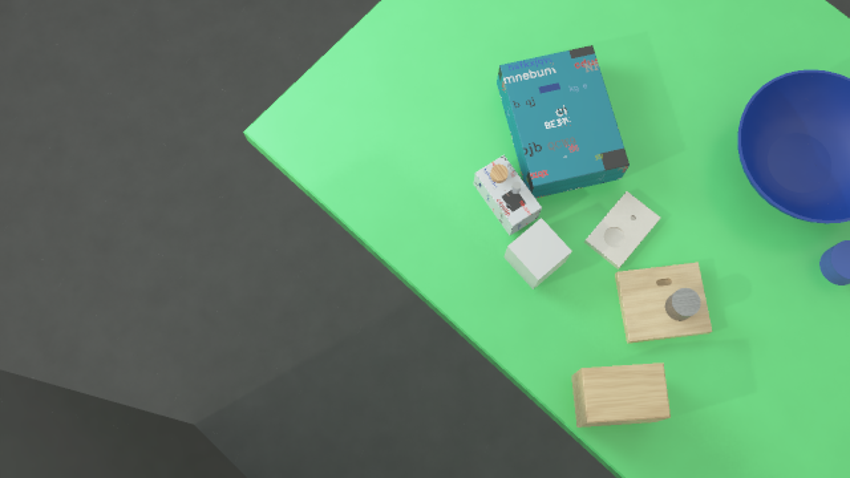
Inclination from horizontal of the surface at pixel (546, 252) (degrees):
0 degrees
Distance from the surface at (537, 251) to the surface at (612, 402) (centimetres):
16.3 cm
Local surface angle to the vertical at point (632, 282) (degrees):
90 degrees
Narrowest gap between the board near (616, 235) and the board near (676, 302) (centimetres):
0.5 cm
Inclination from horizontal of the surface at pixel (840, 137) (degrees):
38 degrees
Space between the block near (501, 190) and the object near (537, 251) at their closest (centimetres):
1.0 cm
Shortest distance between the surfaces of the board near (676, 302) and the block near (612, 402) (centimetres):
2.9 cm
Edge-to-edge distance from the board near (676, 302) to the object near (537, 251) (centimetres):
5.2 cm
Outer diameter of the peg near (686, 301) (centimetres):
2.8 cm
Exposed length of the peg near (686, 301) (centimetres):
2.7 cm
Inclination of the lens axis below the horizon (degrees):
75 degrees
